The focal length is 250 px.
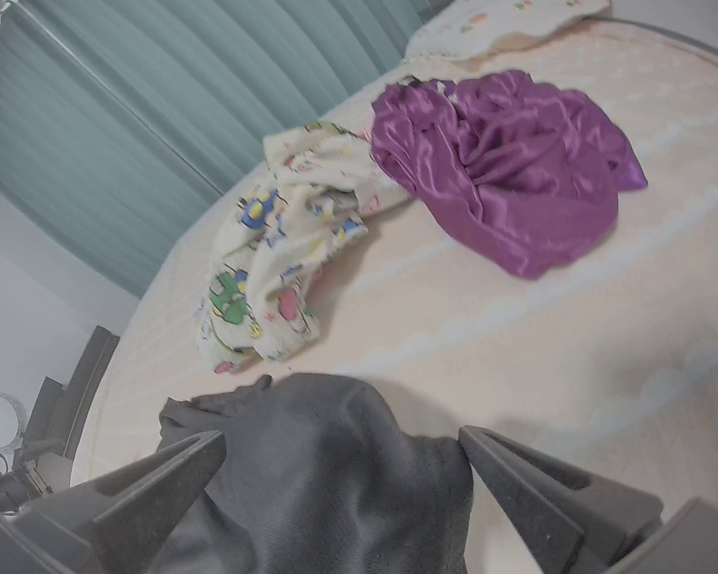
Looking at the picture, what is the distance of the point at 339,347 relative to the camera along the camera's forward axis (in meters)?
0.19

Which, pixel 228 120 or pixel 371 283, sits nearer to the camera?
pixel 371 283

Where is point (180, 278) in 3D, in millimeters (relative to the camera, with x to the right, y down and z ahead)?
(-523, -32, 653)

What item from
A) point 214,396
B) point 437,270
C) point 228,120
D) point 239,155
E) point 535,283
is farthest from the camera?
point 239,155

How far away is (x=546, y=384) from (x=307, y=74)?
1549 mm

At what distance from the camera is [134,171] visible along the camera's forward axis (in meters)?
1.25

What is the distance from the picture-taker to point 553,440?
0.293ft

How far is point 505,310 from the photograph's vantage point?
0.14m

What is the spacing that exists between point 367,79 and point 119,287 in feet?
8.90

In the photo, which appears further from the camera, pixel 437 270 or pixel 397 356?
pixel 437 270

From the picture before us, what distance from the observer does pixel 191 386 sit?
10.86 inches

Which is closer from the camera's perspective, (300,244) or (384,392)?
(384,392)

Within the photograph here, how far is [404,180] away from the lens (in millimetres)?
230

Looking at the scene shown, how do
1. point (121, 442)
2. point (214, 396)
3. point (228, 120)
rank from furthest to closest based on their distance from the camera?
1. point (228, 120)
2. point (121, 442)
3. point (214, 396)

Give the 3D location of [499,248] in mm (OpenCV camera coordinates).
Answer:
(85, -24, 145)

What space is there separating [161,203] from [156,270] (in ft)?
2.39

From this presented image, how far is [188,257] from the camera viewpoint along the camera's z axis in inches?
30.52

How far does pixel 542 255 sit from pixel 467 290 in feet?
0.17

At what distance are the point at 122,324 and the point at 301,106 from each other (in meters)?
2.41

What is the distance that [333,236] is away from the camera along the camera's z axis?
21.9 centimetres

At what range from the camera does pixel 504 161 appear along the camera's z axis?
156 mm

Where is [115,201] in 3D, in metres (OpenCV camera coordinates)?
(-1.752, -0.675, 1.348)

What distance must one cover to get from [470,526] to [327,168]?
0.861 ft
